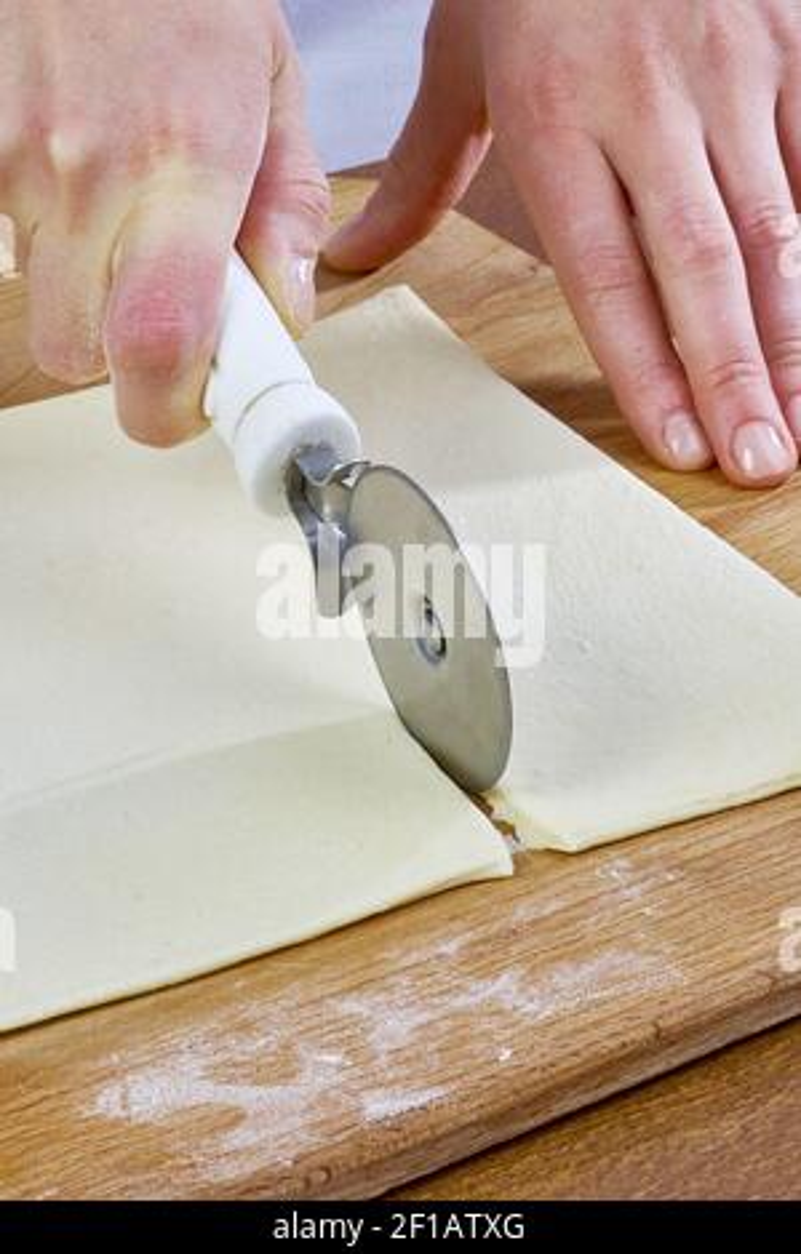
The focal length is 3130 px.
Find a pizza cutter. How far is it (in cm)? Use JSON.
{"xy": [356, 524], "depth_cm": 68.3}
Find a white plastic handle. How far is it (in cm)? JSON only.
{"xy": [268, 396], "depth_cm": 66.7}
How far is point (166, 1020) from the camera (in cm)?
64.0
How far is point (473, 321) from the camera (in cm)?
88.2
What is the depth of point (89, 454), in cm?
80.5
